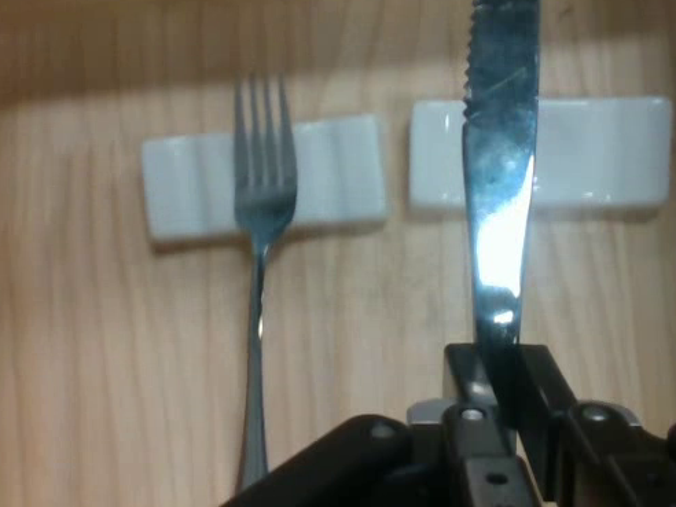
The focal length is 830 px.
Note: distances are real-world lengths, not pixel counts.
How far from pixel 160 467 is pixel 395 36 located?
0.733 feet

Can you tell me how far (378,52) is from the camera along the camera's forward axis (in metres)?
0.38

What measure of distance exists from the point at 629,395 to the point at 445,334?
0.266 ft

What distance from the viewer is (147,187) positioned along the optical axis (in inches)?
14.65

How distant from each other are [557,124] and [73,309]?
234mm

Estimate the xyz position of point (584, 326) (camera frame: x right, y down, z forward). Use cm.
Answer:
(10.6, 3.1, 35.7)

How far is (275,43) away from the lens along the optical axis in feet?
1.28

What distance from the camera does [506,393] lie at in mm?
174

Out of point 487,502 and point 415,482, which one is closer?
point 487,502

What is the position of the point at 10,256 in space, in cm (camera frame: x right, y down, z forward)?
(-15.4, 0.1, 39.8)

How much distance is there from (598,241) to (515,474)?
0.26 metres

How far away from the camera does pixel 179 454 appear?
1.243ft

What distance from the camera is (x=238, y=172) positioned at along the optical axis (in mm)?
364

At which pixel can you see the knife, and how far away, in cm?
(502, 147), 17.4 cm

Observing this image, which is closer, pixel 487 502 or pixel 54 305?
pixel 487 502

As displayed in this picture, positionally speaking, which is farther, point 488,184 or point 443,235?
point 443,235

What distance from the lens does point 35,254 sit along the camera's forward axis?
1.301 feet

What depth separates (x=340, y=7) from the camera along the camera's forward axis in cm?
38.7
